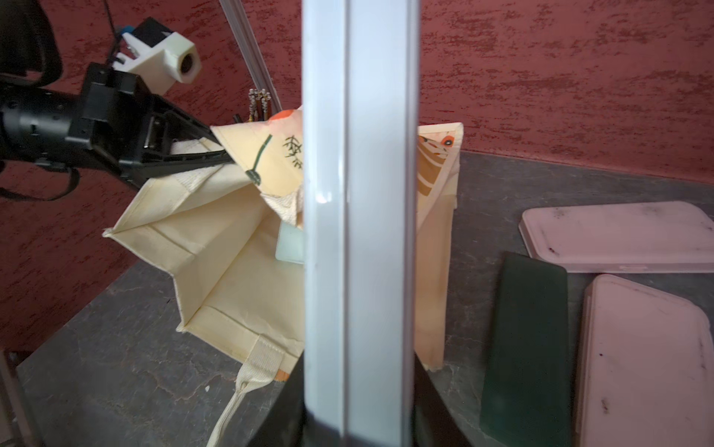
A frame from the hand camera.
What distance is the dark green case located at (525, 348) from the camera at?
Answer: about 0.264 meters
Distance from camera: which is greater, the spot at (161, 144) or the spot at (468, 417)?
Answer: the spot at (468, 417)
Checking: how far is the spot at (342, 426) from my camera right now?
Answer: about 0.064 meters
